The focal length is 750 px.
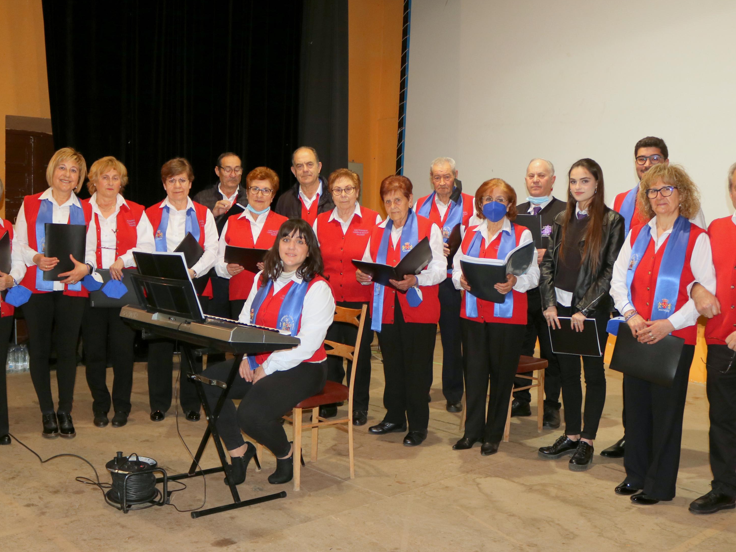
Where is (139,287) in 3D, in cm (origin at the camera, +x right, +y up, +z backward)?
(-97, -5, -316)

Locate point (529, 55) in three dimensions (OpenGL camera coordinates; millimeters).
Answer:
(1485, 2034, -7009)

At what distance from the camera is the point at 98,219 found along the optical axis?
172 inches

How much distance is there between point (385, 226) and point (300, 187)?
95 centimetres

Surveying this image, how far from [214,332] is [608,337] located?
13.7 feet

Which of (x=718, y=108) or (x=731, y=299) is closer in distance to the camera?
(x=731, y=299)

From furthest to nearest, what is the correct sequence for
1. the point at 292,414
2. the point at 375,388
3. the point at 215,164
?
1. the point at 215,164
2. the point at 375,388
3. the point at 292,414

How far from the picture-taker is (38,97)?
20.4ft

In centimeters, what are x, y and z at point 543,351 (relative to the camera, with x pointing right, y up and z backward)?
(115, -50, -492)

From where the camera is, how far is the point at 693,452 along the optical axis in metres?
4.40

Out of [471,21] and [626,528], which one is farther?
[471,21]

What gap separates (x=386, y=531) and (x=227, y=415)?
0.89 metres

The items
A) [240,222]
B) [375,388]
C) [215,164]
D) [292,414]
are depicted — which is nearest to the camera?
[292,414]

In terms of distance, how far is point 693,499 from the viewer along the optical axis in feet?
11.7

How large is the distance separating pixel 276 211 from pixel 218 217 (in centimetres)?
42

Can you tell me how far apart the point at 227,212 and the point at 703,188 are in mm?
3684

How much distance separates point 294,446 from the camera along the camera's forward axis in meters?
3.45

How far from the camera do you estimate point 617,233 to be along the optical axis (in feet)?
12.7

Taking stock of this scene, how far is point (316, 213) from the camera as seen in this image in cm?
499

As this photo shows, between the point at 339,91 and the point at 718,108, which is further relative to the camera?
the point at 339,91

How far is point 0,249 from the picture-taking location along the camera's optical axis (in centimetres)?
385

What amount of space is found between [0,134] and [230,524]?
14.3ft

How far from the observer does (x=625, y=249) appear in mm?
3564
